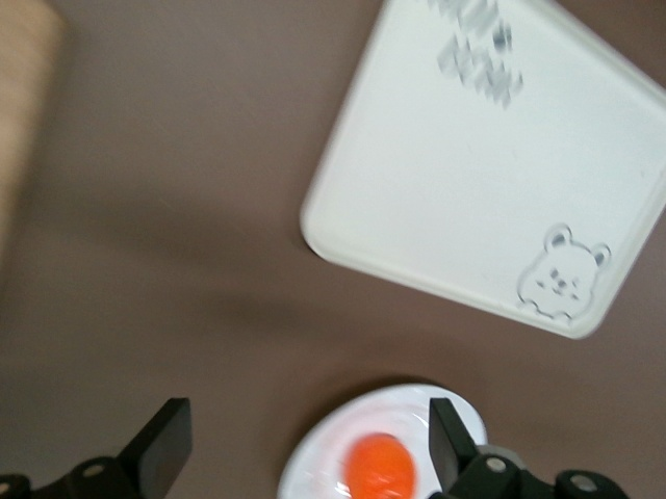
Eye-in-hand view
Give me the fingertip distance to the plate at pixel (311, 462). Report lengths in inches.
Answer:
10.7 inches.
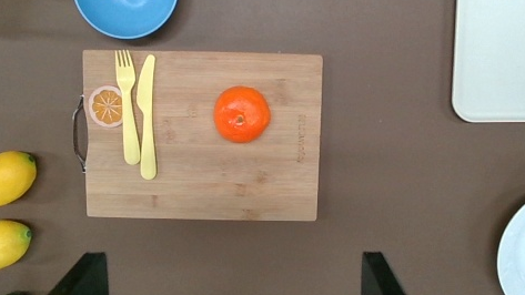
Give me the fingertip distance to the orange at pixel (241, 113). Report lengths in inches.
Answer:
15.0 inches.
